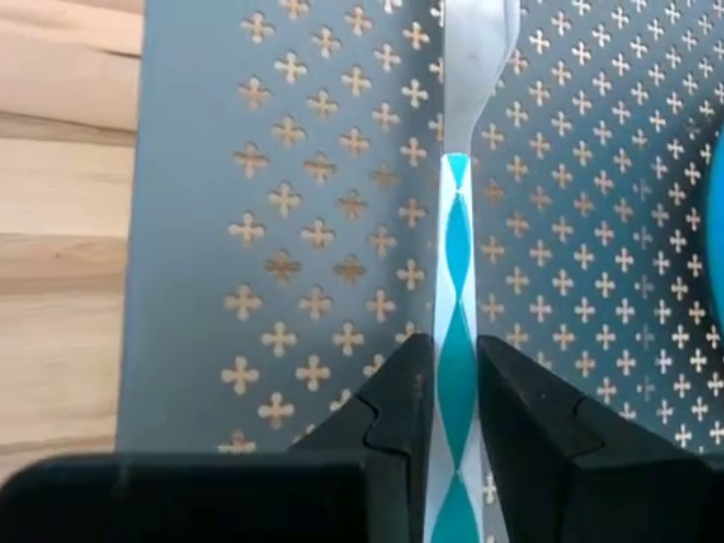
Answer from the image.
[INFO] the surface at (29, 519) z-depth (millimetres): 38
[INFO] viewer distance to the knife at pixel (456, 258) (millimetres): 103
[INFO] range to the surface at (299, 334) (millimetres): 110
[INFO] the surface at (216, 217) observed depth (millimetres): 108
